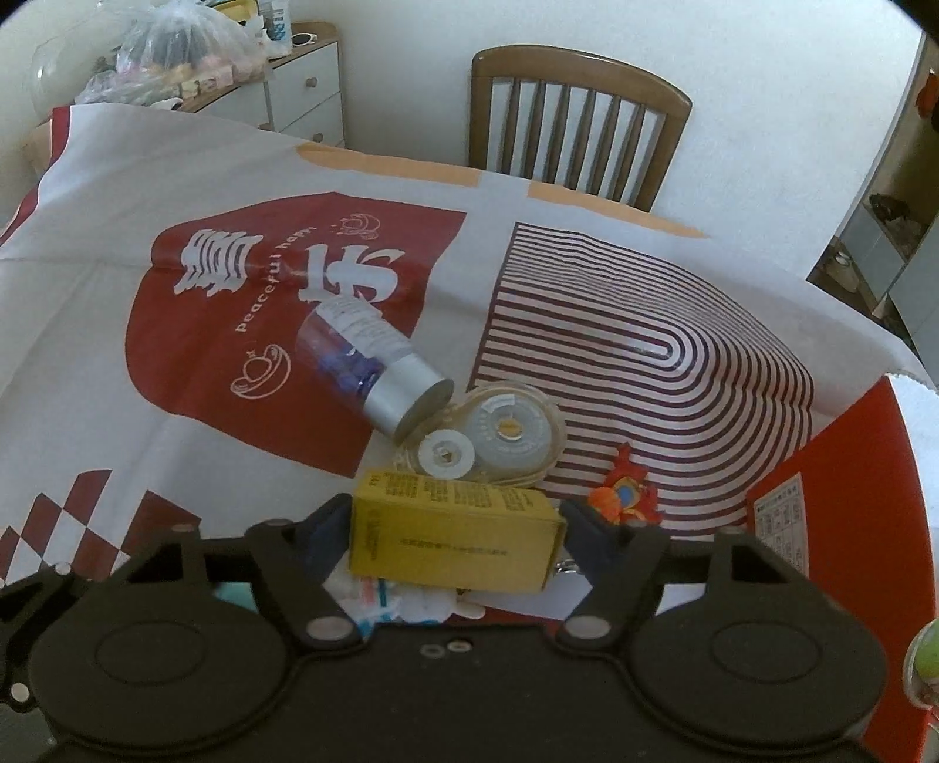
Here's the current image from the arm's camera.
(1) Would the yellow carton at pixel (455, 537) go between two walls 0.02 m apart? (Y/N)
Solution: N
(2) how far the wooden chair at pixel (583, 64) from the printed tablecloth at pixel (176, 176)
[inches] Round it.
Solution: 30
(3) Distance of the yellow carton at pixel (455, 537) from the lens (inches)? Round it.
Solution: 5
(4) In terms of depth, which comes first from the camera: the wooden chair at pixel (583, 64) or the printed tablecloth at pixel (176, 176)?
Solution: printed tablecloth
